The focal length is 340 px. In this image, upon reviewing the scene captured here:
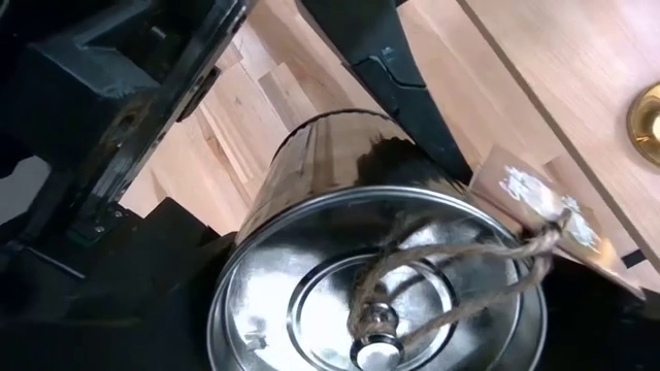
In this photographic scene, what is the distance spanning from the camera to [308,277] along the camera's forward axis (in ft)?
0.250

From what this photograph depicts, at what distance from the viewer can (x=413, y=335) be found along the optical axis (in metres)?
0.077

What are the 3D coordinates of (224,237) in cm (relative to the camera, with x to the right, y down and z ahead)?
(-3.3, 1.5, 9.9)

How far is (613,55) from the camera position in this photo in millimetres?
246

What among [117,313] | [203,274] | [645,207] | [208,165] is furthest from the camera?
[208,165]

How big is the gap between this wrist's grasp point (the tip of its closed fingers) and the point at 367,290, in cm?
3.5

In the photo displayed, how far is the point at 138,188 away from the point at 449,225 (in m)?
0.515

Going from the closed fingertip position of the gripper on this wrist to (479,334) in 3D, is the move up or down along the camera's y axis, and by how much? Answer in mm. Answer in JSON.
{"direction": "down", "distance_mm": 19}

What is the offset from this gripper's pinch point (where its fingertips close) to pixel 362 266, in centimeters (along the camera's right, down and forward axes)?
(-0.4, -0.1, -3.4)

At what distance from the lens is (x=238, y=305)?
79 millimetres

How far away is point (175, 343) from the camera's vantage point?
0.219 ft

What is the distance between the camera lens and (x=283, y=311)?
7.9cm

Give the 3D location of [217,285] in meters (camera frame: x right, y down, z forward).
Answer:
(-0.026, 0.022, 0.074)

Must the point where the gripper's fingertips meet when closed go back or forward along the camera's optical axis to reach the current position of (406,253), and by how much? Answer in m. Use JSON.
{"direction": "back", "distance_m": 0.037}

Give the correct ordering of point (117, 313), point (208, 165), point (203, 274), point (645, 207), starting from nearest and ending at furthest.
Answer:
1. point (117, 313)
2. point (203, 274)
3. point (645, 207)
4. point (208, 165)

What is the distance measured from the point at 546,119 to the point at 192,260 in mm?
265

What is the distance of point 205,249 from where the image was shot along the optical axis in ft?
0.290

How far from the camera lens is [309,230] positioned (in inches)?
2.87

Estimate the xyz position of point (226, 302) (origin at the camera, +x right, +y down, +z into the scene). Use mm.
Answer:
(-26, 27, 78)

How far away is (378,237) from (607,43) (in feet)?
0.939

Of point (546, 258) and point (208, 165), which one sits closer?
point (546, 258)

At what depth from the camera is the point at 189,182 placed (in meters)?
0.467

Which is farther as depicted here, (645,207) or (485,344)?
(645,207)

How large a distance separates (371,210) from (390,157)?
0.017 m

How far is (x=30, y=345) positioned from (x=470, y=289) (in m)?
0.077

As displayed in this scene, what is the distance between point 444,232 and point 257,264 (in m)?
0.042

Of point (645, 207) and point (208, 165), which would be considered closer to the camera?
point (645, 207)
